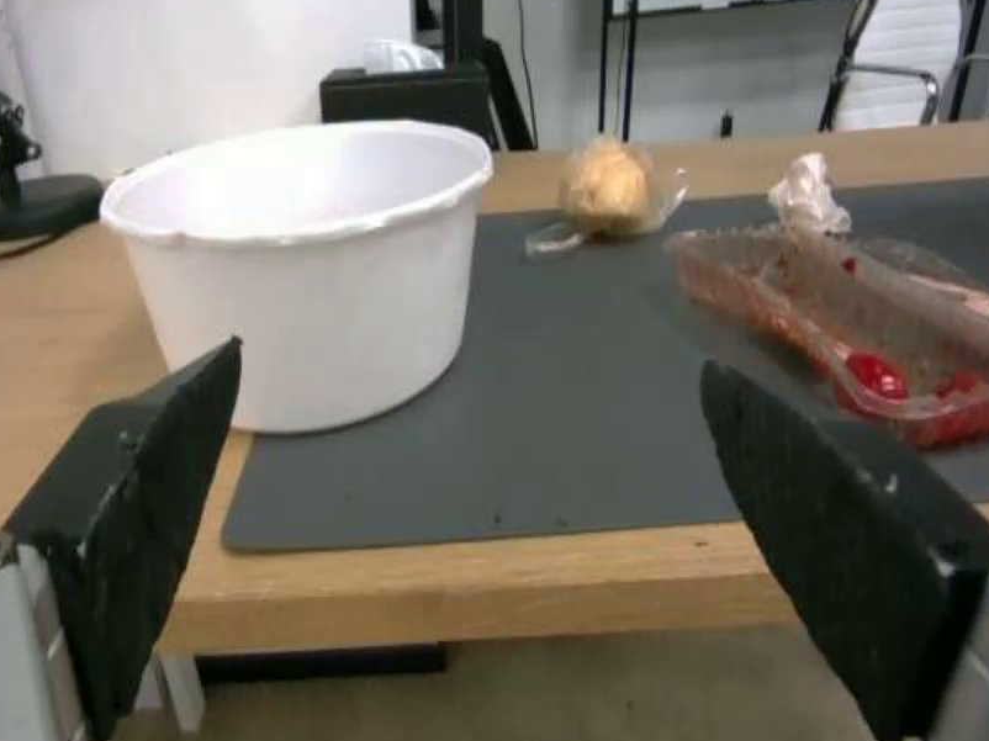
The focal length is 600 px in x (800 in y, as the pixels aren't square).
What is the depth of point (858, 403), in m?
0.284
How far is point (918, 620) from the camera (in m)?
0.073
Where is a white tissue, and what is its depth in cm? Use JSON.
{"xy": [803, 200], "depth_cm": 47.6}
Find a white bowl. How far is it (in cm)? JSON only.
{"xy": [313, 243], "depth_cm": 26.9}
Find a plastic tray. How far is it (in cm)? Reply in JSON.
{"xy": [886, 298], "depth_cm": 33.7}
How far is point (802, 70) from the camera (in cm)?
296.0
